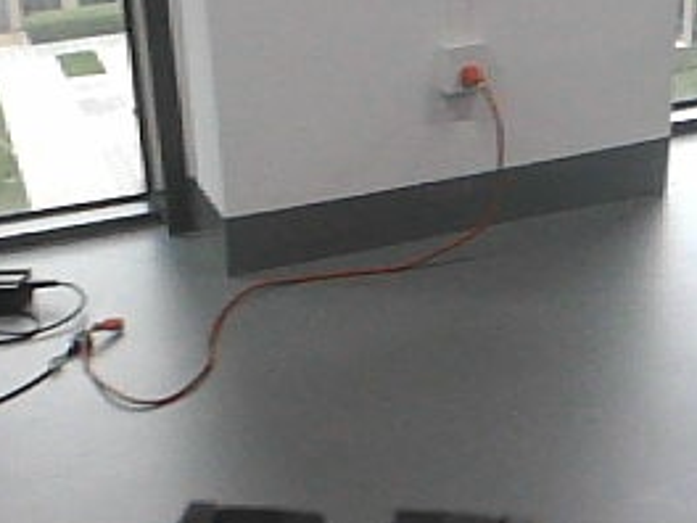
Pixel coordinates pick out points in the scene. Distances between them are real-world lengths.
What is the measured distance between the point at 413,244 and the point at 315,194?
0.686ft

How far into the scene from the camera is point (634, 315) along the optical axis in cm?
204.0

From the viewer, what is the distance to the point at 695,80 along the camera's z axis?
2.770 metres

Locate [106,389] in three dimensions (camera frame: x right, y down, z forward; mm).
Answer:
(-358, 190, 1914)

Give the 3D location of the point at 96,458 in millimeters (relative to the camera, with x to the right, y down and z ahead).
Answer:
(-341, 267, 1746)

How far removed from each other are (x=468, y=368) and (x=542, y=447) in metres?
0.234

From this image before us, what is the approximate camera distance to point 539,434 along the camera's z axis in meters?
1.746

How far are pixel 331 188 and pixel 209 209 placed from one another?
0.230m

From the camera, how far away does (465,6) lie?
2229mm

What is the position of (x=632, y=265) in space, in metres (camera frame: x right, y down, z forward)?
(0.478, 0.007, 2.200)

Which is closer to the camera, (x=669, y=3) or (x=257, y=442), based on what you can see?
(x=257, y=442)

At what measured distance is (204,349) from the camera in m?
2.005

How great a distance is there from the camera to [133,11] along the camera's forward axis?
228.8 cm

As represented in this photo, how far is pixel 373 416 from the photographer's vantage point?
181.0 centimetres

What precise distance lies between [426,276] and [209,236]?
0.423 metres

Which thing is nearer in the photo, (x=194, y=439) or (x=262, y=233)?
(x=194, y=439)

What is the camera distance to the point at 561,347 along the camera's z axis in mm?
1955

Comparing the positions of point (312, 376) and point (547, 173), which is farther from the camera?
point (547, 173)

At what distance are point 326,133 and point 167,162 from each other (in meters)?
0.325

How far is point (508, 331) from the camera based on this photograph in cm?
201.7

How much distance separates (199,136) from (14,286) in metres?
0.409
